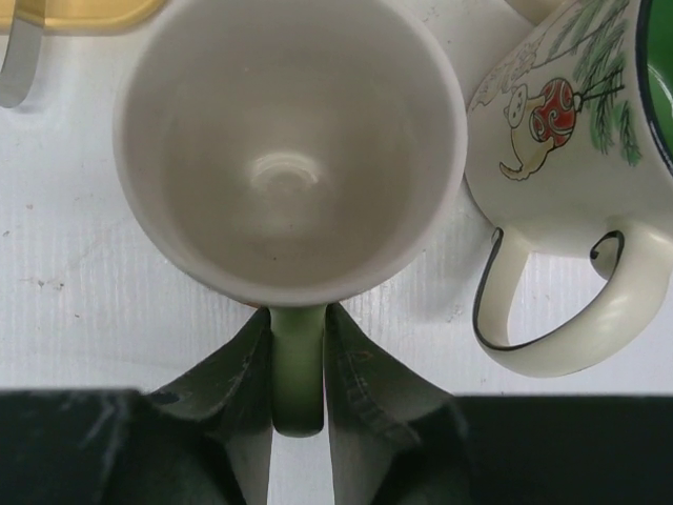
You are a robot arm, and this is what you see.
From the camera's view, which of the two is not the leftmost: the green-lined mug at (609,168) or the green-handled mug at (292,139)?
the green-lined mug

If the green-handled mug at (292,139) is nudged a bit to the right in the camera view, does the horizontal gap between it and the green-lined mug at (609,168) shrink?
yes

